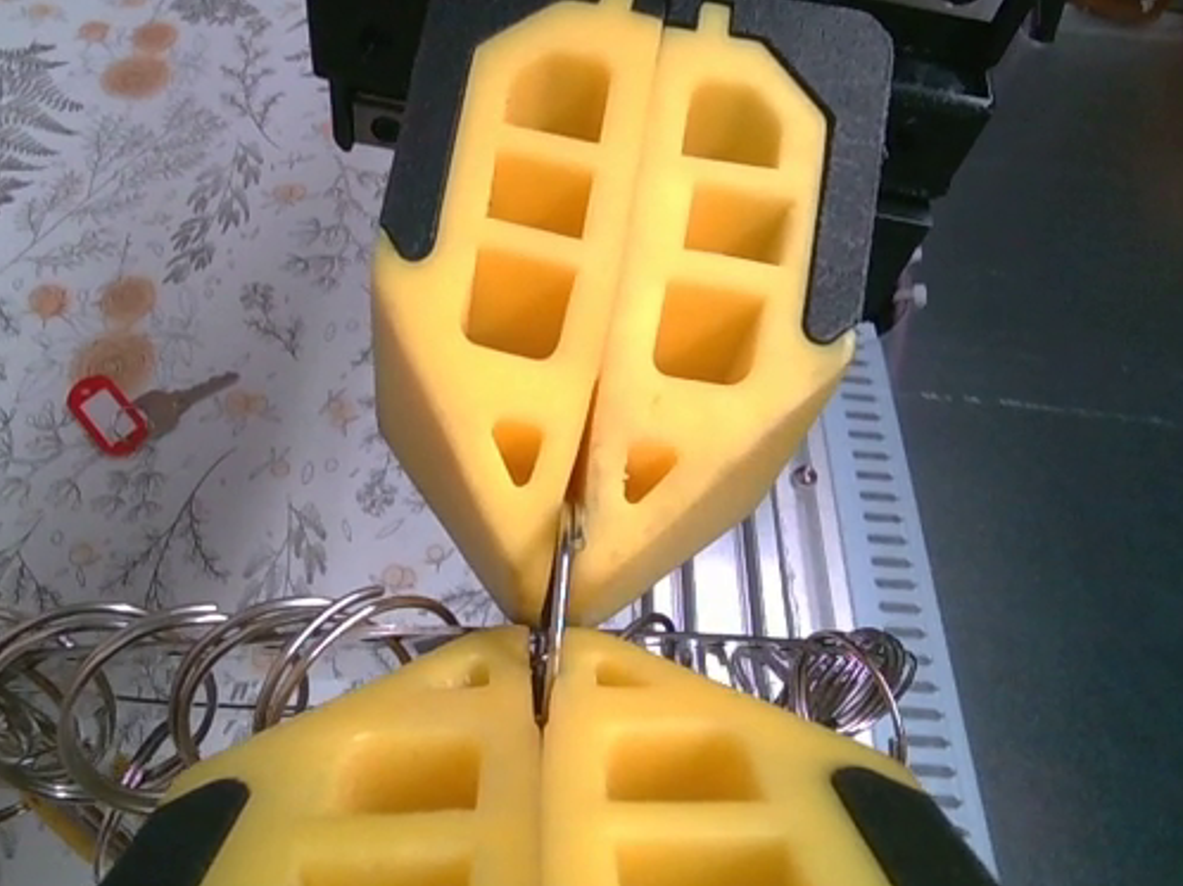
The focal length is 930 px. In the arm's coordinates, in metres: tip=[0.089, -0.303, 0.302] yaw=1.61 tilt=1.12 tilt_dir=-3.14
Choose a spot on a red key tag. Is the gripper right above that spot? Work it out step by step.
Red key tag: at (110, 416)
Spot straight below the gripper: (539, 672)
Offset right in the image: about -0.177 m
Offset up in the image: about 0.206 m
Image right, in the arm's axes = (cos(yaw), sin(yaw)) = (cos(1.61), sin(1.61)) = (-0.039, 0.999)
Image up, in the arm's axes = (-sin(yaw), cos(yaw)) = (-0.999, -0.039)
Move = offset right * image right + offset up * image up = -0.177 * (-0.039, 0.999) + 0.206 * (-0.999, -0.039) = (-0.199, -0.185) m
Goal = tip + move = (0.089, -0.303) + (-0.199, -0.185) = (-0.110, -0.488) m
Distance to move = sqrt((-0.199)^2 + (-0.185)^2) = 0.272 m
Lined up (within 0.02 m)? 0.272 >= 0.02, so no
